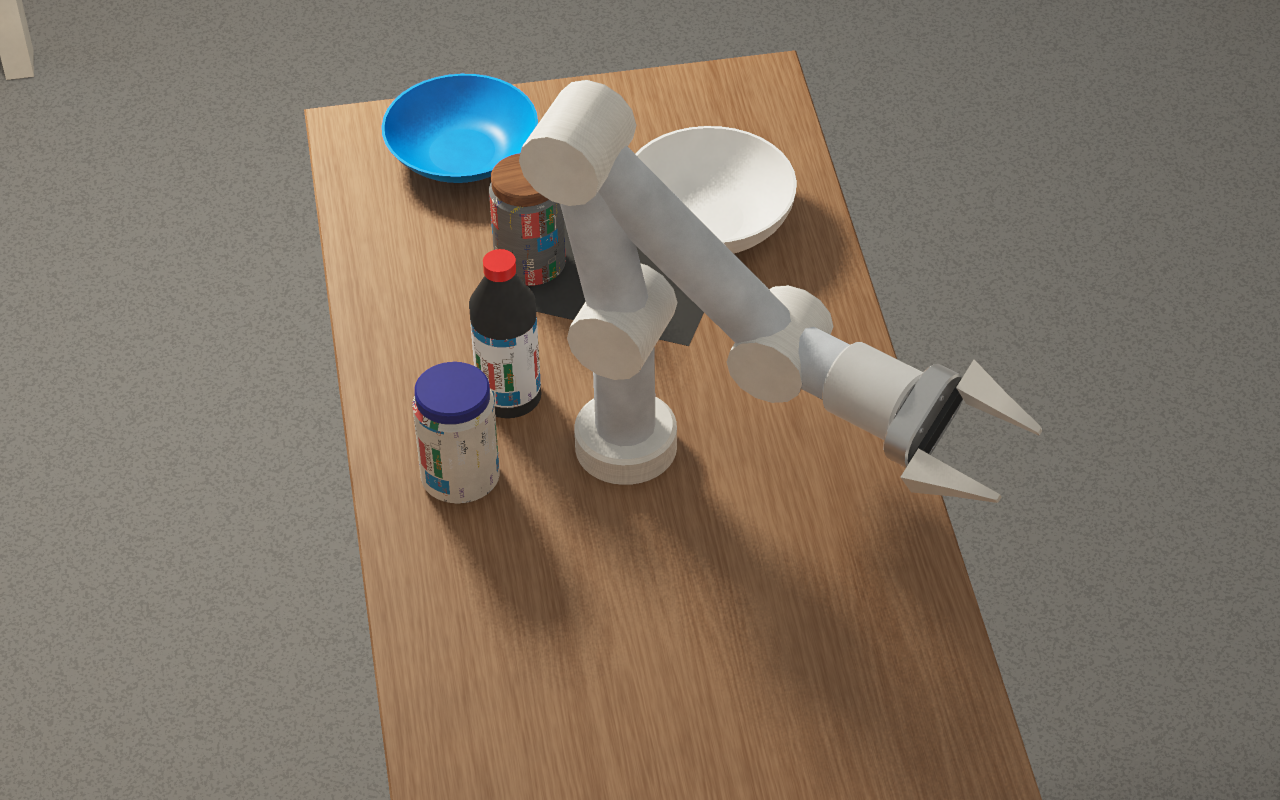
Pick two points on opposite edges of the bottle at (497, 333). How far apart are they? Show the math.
True size ≈ 6.1 cm
Edges: (471, 335), (537, 331)
Size in pixels = √((537 − 471)² + (335 − 331)²) = 66 px
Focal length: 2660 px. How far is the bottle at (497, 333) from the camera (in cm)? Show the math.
Depth = focal length × true size ÷ size in pixels = 2660 × 6.1 ÷ 66 = 245.8 cm
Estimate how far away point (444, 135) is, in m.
2.819
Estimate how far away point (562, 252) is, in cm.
265.6
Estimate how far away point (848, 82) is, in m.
4.236
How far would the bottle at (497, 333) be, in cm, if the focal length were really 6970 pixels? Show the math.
Depth = focal length × true size ÷ size in pixels = 6970 × 6.1 ÷ 66 = 644.2 cm
